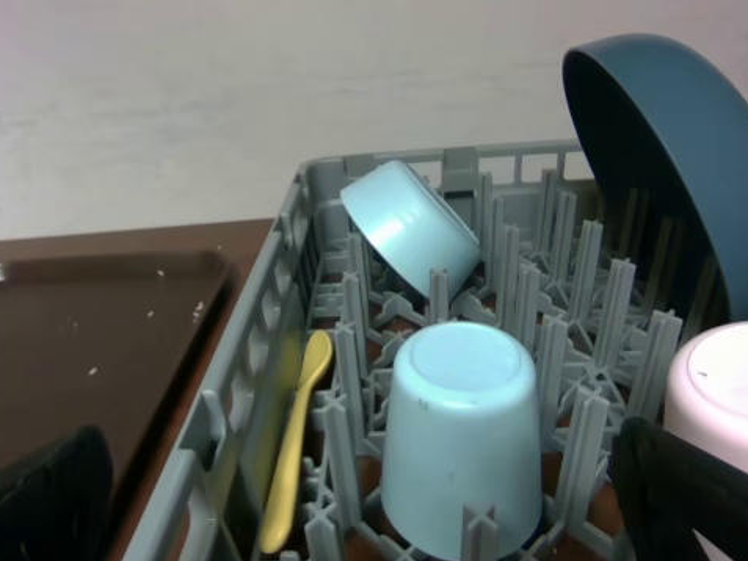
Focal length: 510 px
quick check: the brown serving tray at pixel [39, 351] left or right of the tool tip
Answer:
Left.
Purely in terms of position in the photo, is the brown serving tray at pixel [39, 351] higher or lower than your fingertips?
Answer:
Higher.
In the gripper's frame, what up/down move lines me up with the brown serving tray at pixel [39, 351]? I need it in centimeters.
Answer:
Down by 15.8 centimeters.
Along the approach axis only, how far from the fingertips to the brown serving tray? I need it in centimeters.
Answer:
28.4 centimeters.
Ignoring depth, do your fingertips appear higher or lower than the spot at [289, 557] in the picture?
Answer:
Higher.
